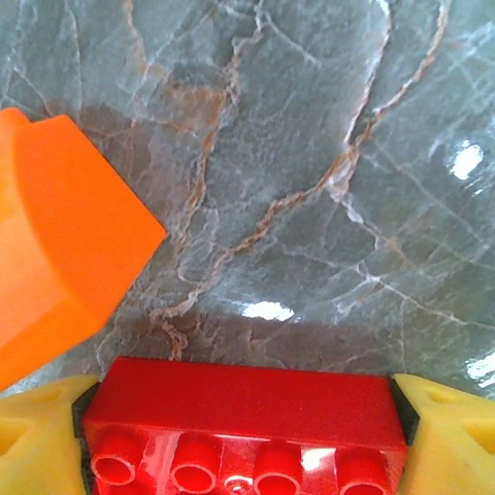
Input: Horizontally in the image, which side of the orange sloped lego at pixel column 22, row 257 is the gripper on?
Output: Right.
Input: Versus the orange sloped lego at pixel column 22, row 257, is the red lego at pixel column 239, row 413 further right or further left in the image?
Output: Right.
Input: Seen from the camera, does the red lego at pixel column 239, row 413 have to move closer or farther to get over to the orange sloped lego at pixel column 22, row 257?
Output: Closer.
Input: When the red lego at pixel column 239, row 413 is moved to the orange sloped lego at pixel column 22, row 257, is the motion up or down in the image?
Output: Up.
